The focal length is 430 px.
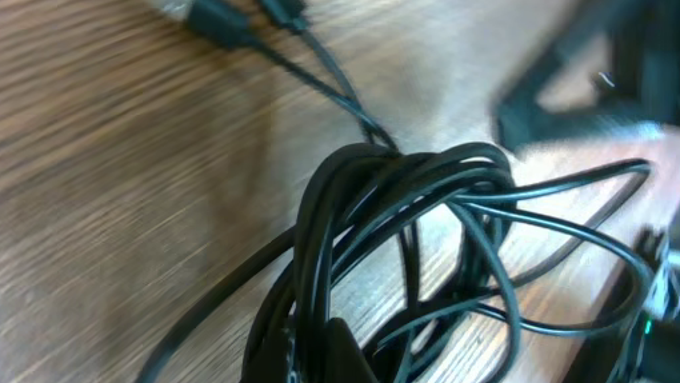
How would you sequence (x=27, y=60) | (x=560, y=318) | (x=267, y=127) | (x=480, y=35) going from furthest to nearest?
(x=560, y=318) → (x=480, y=35) → (x=267, y=127) → (x=27, y=60)

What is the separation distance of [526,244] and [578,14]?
21.9 centimetres

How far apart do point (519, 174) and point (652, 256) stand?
0.30 metres

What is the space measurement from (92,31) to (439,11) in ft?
0.52

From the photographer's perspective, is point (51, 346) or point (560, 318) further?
point (560, 318)

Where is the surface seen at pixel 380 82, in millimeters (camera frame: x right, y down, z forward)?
(17, -48, 190)

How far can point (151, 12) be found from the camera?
12.3cm

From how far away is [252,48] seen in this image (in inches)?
5.76

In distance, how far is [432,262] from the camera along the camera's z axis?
0.762 ft

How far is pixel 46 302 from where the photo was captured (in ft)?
0.37

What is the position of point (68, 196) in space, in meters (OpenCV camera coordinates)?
(-0.075, 0.001, 0.114)

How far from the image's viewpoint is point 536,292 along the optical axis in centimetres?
32.8

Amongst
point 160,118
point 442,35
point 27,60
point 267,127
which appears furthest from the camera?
point 442,35

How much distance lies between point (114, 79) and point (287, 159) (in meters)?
0.07

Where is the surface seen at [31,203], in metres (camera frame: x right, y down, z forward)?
(-0.081, 0.003, 0.108)

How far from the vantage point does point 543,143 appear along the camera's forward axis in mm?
126

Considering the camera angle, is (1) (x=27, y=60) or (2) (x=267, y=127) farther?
(2) (x=267, y=127)

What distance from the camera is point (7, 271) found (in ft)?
0.35

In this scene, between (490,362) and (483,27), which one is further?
(490,362)

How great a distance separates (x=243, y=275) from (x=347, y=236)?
0.06 meters

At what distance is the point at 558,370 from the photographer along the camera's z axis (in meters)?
0.38

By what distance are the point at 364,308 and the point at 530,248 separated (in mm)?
167

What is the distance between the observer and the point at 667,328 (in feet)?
1.33
